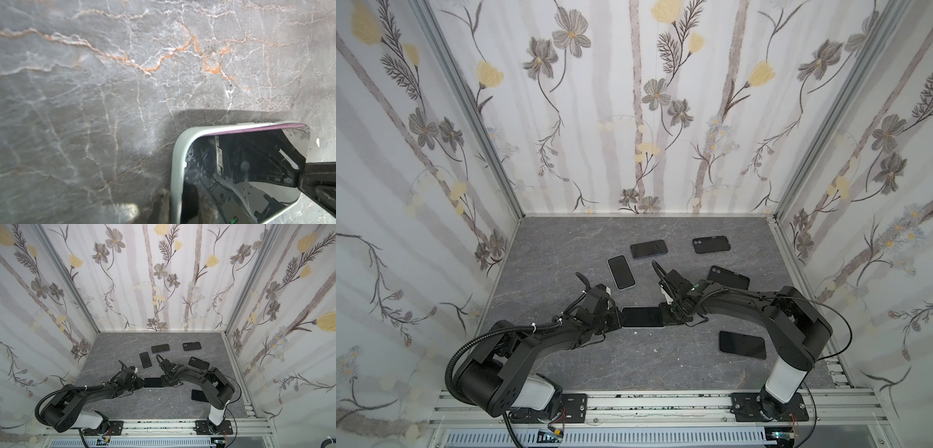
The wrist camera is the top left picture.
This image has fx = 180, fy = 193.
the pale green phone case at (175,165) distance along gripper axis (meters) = 0.009
